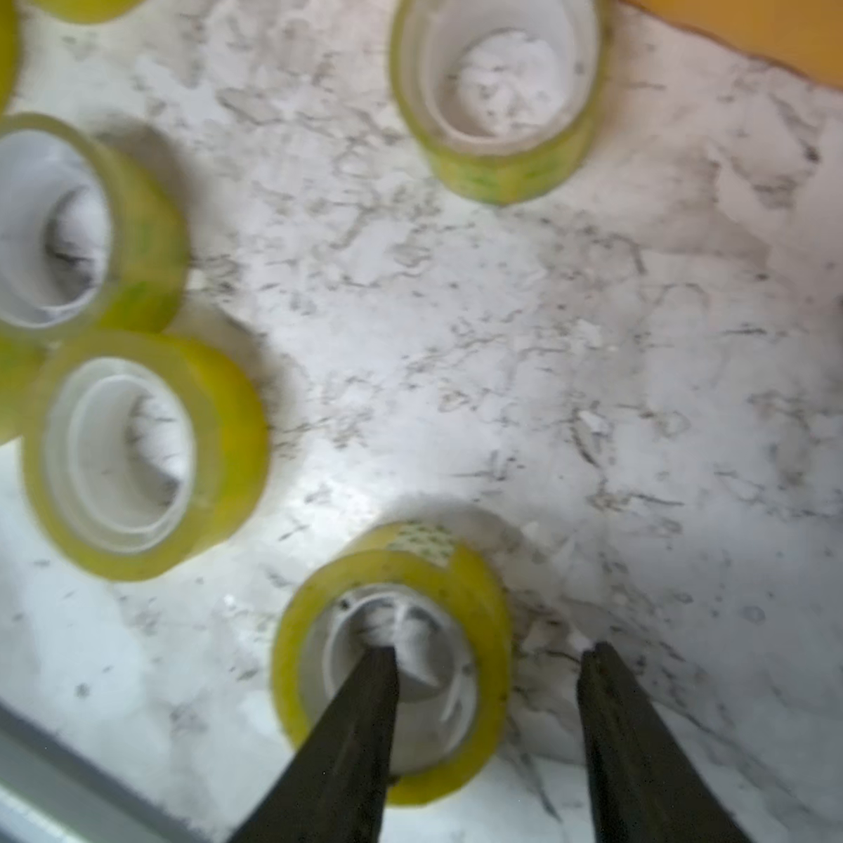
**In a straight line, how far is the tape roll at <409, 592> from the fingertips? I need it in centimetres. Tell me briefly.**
The separation between the fingertips and the tape roll at <409, 592> measures 2.5 cm.

